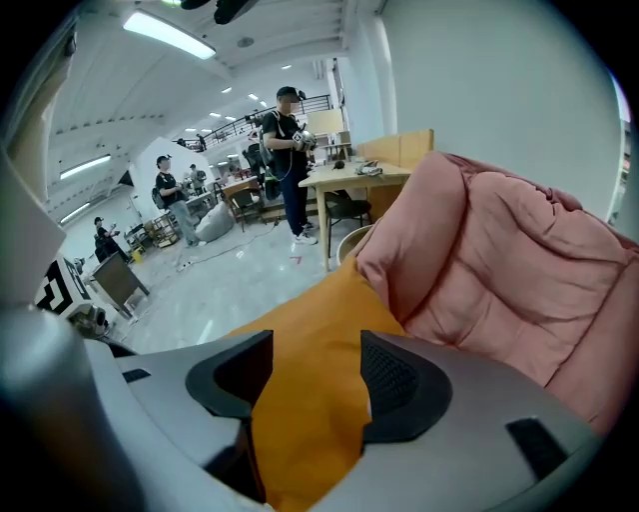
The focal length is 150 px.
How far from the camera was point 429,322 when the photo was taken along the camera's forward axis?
0.275 metres

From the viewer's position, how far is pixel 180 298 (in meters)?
1.267

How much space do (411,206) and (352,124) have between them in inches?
129.67

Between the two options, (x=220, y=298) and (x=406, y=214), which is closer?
(x=406, y=214)

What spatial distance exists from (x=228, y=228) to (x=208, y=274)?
48.41 inches

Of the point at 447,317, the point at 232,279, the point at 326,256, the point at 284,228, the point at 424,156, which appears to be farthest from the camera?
the point at 284,228

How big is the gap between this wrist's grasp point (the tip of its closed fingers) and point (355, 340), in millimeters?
86

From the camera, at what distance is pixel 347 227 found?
1887mm

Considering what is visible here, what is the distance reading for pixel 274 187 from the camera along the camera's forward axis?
1.563m

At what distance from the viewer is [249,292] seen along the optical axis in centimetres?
124.1

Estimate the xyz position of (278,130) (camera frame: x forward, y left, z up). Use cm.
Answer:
(105.5, 33.9, 110.4)

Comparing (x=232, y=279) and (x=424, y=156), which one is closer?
(x=424, y=156)

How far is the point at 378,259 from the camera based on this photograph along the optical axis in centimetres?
29.1

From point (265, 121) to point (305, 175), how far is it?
2.034 feet

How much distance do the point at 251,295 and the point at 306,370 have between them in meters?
1.217

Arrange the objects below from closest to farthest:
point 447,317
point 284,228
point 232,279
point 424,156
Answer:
point 447,317
point 424,156
point 232,279
point 284,228

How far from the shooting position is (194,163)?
3360 millimetres

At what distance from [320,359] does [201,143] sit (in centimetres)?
663.9

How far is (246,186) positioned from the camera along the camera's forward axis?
228.6 cm

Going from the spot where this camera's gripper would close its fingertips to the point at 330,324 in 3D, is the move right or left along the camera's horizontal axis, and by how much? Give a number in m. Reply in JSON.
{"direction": "right", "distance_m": 0.024}

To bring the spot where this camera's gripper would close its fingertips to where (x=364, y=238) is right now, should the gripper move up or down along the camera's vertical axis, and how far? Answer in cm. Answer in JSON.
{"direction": "up", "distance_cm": 9.7}

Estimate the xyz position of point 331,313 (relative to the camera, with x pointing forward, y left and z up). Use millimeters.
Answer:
(188, -19, -72)

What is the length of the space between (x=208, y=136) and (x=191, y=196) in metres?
2.853

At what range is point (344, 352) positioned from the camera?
0.151m

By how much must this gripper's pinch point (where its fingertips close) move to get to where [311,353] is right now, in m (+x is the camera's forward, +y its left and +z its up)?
(0.048, 0.000, -0.055)

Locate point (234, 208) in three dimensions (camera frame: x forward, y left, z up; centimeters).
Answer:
(259.9, 159.0, 95.0)

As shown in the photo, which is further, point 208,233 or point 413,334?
point 208,233
